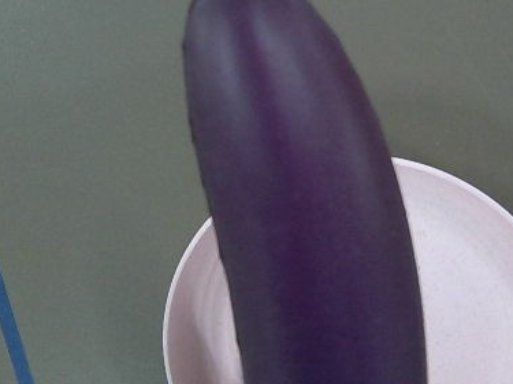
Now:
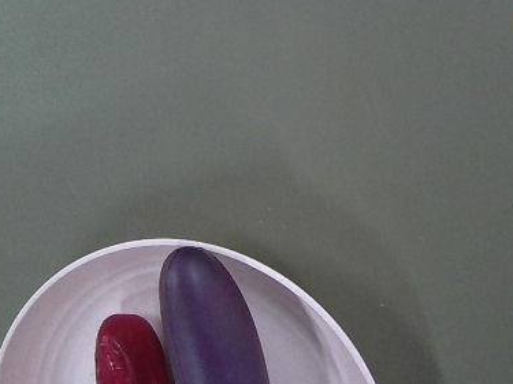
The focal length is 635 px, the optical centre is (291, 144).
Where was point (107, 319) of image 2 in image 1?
hidden
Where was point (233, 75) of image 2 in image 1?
[421, 3]
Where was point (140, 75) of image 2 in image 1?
[323, 0]
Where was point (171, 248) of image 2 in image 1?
hidden
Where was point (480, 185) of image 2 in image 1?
out of view
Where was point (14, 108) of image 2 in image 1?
[184, 28]
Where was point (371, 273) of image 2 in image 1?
out of view
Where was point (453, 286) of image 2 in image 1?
out of view
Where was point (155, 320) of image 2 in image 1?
hidden
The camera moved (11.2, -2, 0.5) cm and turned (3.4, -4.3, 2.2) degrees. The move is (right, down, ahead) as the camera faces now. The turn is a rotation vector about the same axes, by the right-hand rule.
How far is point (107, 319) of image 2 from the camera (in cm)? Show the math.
Same point in image 1: hidden, so can't triangulate
Depth by eye ≈ 30.6 cm
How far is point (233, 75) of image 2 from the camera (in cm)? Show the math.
Same point in image 1: (421, 3)
Lens distortion: small
Without the rotation = (421, 3) rotated by (-3.4, 4.3, -2.2) degrees = (465, 34)
Disparity in x = 465 - 233 = 232 px
Pixels from centre = 465 - 291 = 174 px
Depth = (focal length × move right - pixels from centre × move ahead) / disparity = (635 × 11.2 - 174 × 0.5) / 232 = (7112 - 87) / 232 = 7025 / 232 = 30.3 cm
